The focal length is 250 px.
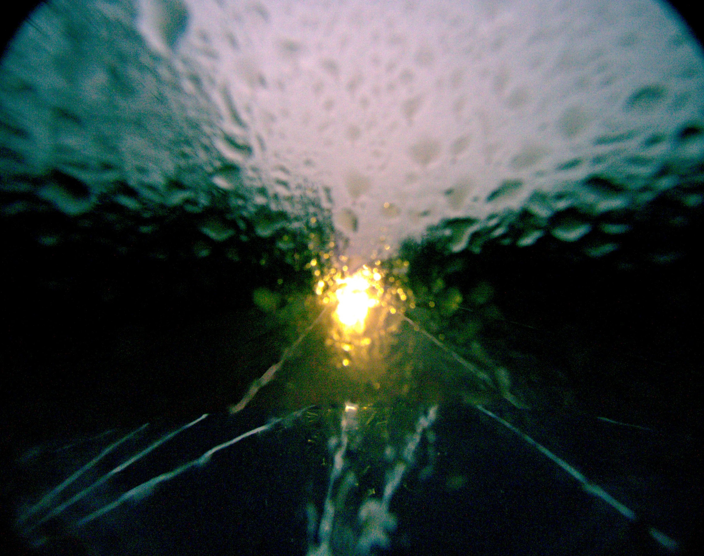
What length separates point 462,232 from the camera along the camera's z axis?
3512 centimetres

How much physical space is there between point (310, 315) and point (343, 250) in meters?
34.2

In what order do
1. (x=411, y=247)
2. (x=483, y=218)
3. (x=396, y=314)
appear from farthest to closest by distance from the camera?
(x=411, y=247)
(x=483, y=218)
(x=396, y=314)

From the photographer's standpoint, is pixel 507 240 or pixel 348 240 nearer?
pixel 507 240

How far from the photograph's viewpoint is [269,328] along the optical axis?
899 centimetres

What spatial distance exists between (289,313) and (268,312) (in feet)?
5.15

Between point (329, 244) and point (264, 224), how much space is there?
19.6 m

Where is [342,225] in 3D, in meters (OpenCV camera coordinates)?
(-2.17, -10.86, 48.61)

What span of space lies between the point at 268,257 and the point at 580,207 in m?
28.6

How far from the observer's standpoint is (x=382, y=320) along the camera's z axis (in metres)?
9.48

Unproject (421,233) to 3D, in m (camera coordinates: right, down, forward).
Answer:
(16.74, -11.79, 61.21)

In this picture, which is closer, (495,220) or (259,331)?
(259,331)

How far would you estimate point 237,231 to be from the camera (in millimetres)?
18727

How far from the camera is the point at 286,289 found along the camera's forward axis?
3390 cm

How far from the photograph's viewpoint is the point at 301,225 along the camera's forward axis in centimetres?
4437

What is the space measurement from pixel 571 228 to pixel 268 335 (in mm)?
22021

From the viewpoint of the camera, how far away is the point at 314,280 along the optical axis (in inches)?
2107

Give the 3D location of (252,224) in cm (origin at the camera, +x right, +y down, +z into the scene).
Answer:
(-1076, -600, 2625)

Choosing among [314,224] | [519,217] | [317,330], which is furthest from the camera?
[314,224]

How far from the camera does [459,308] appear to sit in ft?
41.9

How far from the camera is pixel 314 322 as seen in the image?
9829 mm

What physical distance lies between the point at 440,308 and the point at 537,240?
14.8 meters

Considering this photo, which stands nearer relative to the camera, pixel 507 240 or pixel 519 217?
pixel 507 240
